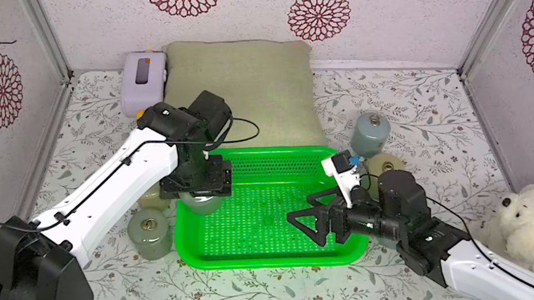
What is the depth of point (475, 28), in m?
1.179
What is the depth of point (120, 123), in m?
1.121
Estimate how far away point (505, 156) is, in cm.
111.6
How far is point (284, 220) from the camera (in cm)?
94.6
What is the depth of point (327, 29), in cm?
119.4
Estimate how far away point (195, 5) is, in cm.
112.2
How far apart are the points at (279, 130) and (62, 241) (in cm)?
60.5
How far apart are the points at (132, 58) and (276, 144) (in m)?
0.468
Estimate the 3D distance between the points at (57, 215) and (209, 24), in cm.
79.6
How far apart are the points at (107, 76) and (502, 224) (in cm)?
103.5
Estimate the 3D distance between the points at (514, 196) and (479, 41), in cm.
55.5
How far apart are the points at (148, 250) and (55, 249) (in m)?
0.461
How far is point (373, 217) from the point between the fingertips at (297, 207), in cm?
14.6
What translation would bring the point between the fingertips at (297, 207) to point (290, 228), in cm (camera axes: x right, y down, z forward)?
0.1, 8.0, 14.5
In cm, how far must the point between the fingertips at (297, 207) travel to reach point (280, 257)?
16.7
